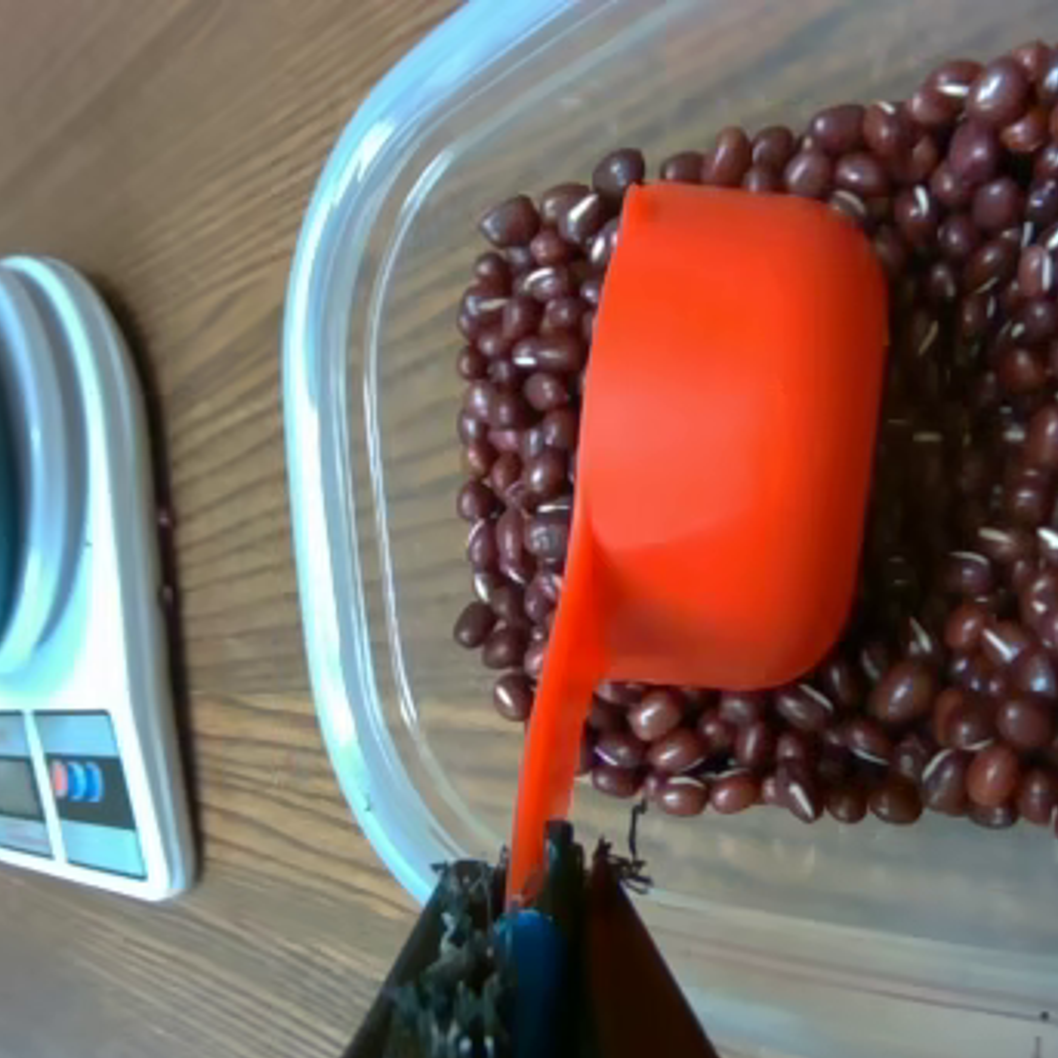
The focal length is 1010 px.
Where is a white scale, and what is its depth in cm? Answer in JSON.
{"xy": [63, 704], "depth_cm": 33.2}
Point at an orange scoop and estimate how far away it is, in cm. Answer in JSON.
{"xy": [741, 325], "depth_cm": 10.3}
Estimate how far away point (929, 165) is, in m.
0.121
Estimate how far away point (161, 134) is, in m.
0.321
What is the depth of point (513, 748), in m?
0.222
